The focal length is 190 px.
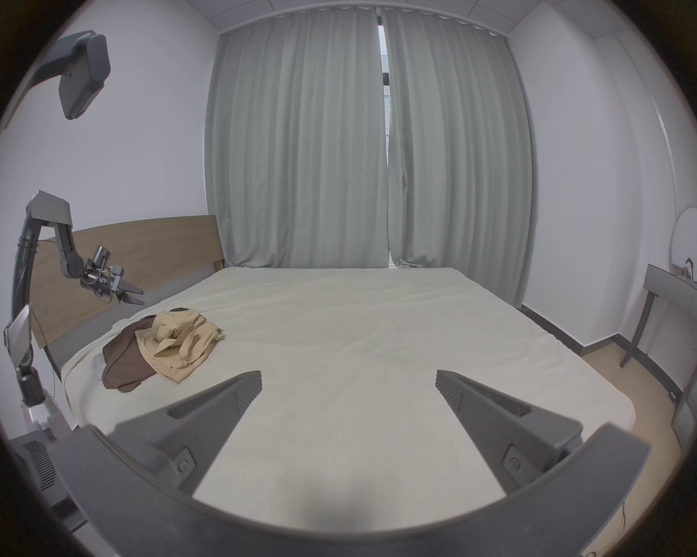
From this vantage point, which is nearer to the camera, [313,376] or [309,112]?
[313,376]

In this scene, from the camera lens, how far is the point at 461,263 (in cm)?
141.6

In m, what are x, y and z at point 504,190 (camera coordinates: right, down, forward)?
(1.235, -0.699, 1.135)

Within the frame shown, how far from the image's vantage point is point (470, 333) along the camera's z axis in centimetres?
57.0

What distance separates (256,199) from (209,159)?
59.7cm

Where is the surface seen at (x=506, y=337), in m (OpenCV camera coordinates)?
(0.559, 0.204, 0.525)

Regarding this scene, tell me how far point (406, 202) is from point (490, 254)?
836 mm

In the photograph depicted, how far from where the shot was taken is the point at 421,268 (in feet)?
4.63

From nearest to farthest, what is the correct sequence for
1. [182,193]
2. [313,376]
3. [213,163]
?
[313,376]
[182,193]
[213,163]

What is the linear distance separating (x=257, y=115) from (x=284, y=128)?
0.958ft

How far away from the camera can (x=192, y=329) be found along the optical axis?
0.48 m

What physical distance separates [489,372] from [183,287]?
168.9 cm

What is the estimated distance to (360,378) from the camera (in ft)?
1.39

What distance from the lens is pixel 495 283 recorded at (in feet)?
4.48

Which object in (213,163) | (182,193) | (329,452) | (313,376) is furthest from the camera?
(213,163)

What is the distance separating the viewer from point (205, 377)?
0.40 meters

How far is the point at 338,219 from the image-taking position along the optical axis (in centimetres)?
137.9

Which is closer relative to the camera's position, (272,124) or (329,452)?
(329,452)

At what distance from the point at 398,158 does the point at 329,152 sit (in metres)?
0.50

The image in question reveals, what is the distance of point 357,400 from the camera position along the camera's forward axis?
36.4cm

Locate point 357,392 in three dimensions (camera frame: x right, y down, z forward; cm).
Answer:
(2.1, 25.5, 38.7)

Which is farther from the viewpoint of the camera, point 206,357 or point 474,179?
point 474,179

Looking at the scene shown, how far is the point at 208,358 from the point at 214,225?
4.381ft
